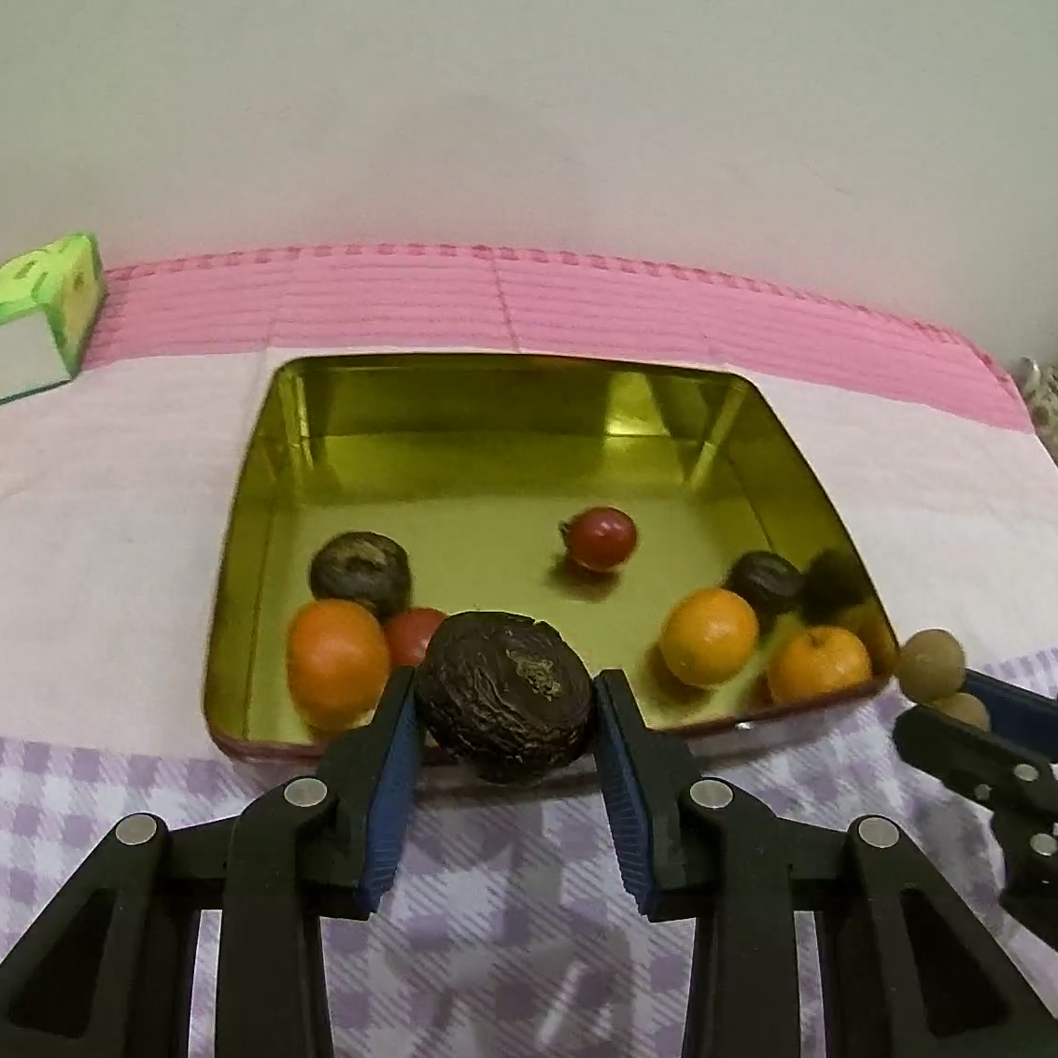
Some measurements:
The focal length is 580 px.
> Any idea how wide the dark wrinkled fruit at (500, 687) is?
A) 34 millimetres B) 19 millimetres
A
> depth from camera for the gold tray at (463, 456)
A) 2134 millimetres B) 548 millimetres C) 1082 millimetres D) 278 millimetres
D
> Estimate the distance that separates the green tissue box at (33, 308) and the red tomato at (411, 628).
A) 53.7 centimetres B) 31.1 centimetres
B
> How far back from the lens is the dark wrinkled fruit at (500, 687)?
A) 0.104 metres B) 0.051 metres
A
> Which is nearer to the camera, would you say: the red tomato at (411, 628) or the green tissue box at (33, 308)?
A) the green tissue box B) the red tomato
B
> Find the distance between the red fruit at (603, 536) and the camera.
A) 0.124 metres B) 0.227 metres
B
